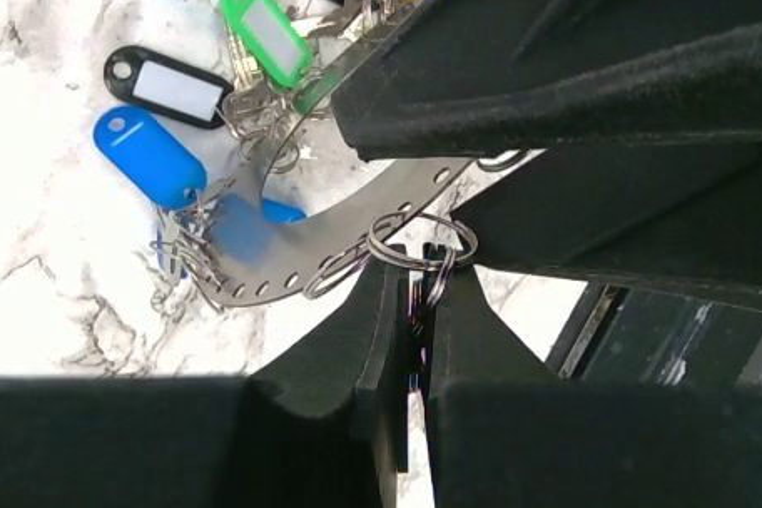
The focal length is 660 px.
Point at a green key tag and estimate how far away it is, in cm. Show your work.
Location: (253, 14)
Endpoints: (246, 45), (285, 14)
Apparent size = √((285 - 246)² + (45 - 14)²) = 50 px
Real size ≈ 1.9 cm
Depth = focal length · real size / apparent size = 660 · 1.9 / 50 = 25.1 cm
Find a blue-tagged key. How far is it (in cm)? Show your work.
Location: (134, 141)
Endpoints: (104, 114), (194, 198)
Apparent size = √((194 - 104)² + (198 - 114)²) = 123 px
Real size ≈ 4.5 cm
Depth = focal length · real size / apparent size = 660 · 4.5 / 123 = 24.1 cm
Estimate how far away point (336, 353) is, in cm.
8.7
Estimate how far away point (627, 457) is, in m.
0.032
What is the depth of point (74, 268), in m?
0.256
